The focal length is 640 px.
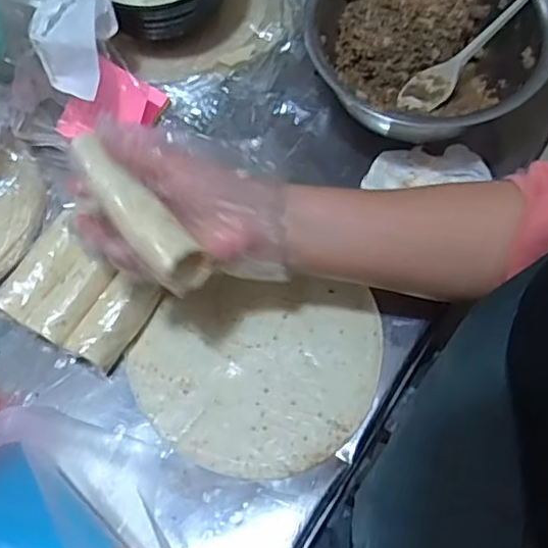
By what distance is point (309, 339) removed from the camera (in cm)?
49.7

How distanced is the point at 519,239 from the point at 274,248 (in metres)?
0.15

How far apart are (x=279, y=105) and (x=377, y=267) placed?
0.22 metres

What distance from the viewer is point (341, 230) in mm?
433

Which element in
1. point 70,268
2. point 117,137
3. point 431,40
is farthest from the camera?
point 431,40

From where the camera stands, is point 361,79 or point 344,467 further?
point 361,79

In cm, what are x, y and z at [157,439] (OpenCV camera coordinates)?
(-8.6, 12.2, 46.8)

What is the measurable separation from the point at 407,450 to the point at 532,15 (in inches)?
14.98

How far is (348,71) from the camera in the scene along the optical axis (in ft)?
1.91

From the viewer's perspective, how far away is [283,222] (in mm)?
423

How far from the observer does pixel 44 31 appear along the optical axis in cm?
51.7

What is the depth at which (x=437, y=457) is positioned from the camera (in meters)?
0.32

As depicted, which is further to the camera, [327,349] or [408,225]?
[327,349]

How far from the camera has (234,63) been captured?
591 mm

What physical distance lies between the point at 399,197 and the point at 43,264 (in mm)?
274

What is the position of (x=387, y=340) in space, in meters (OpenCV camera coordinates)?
(0.086, 0.051, 0.494)

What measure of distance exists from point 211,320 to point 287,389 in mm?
81

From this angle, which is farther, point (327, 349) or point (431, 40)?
point (431, 40)

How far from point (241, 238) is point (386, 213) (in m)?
0.10

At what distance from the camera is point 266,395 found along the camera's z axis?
48.0 centimetres

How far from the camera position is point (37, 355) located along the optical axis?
49.5 centimetres

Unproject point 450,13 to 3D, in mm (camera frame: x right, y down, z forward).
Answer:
(146, -216, 545)

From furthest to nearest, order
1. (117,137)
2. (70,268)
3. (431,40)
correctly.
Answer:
(431,40) > (70,268) > (117,137)
